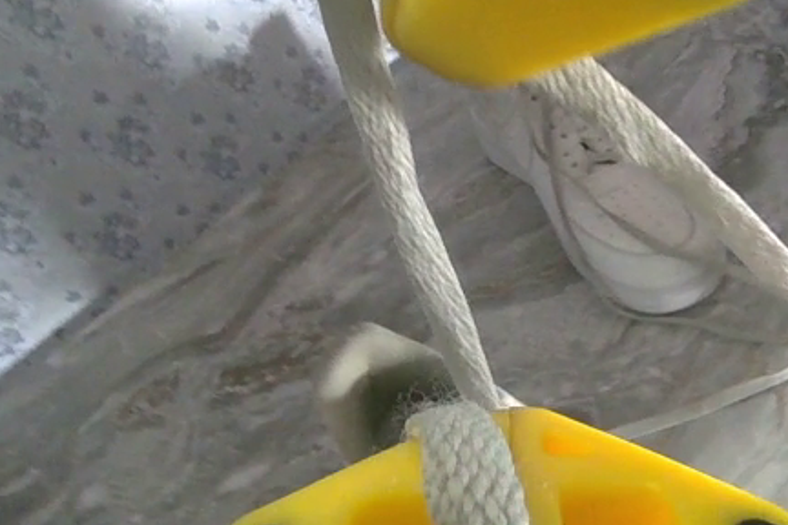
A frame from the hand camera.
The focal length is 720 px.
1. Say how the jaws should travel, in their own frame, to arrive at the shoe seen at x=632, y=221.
Right by 79 millimetres; down by 139 millimetres; forward by 318 millimetres
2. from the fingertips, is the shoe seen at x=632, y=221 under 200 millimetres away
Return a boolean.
False
